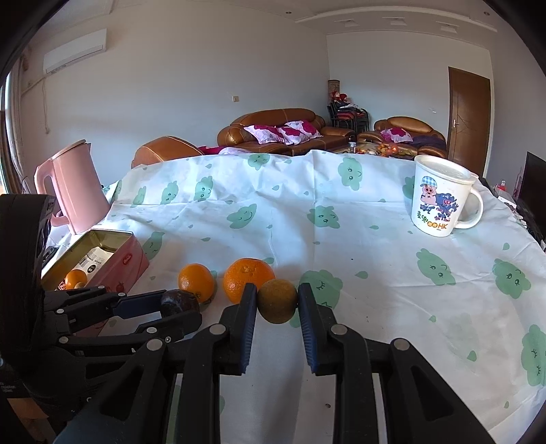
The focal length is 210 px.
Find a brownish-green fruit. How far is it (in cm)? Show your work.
Position in the image: (277, 301)
Edge pixels: (277, 278), (277, 324)
Apparent span = 324 - 278 = 46 px
Actual span ≈ 2.6 cm
Distance from the camera = focal length * actual span / apparent span = 210 * 2.6 / 46 = 11.9 cm
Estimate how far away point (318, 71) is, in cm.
328.8
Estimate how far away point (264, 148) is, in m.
2.13
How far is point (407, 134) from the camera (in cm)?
257.8
